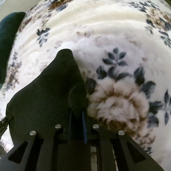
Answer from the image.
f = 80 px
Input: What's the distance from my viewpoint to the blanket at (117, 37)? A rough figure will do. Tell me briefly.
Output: I'd estimate 132 mm.
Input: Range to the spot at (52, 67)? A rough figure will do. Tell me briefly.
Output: I'd estimate 138 mm.
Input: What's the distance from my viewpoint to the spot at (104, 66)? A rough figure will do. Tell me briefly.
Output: That's 138 mm.
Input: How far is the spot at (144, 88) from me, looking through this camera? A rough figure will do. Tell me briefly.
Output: About 109 mm.
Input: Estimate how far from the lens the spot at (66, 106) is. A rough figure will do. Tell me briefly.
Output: Maybe 125 mm.
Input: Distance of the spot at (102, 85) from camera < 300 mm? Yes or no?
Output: Yes.
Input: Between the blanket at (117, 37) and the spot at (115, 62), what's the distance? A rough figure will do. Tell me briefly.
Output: Close to 53 mm.
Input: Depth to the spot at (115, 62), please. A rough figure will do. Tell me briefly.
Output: It's roughly 131 mm from the lens.
